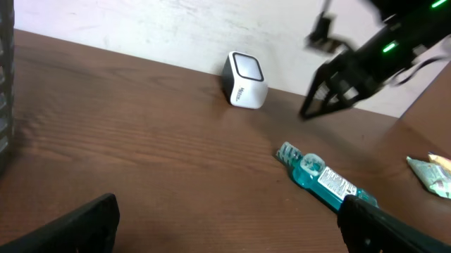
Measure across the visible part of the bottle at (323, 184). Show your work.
Physical size: about 4.9 cm
Opposite edges: (316, 195), (333, 171)
Apparent size = sqrt((333 - 316)^2 + (195 - 171)^2) = 29 px
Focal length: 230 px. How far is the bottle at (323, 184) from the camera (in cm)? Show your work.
Distance = focal length * physical size / apparent size = 230 * 4.9 / 29 = 38.9 cm
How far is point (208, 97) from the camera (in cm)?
50.5
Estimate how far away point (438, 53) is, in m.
0.746
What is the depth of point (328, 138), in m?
0.561
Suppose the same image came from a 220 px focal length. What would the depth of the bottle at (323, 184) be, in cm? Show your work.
Distance = focal length * physical size / apparent size = 220 * 4.9 / 29 = 37.2 cm
